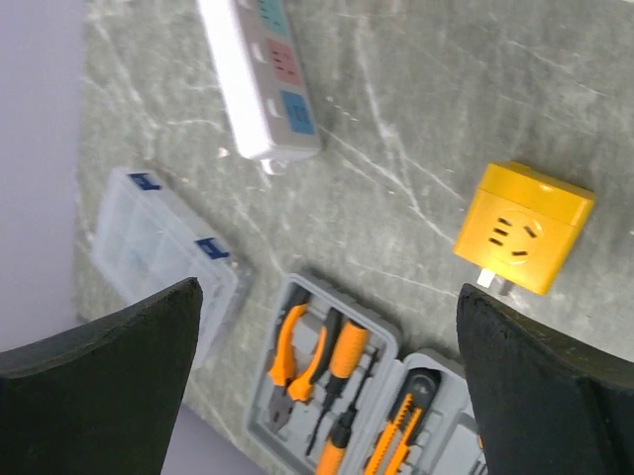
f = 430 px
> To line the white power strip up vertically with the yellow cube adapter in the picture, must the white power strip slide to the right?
yes
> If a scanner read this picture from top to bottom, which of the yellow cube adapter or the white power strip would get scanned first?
the white power strip
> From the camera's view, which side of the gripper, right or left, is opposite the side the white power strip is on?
right
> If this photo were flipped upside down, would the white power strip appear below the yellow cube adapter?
yes
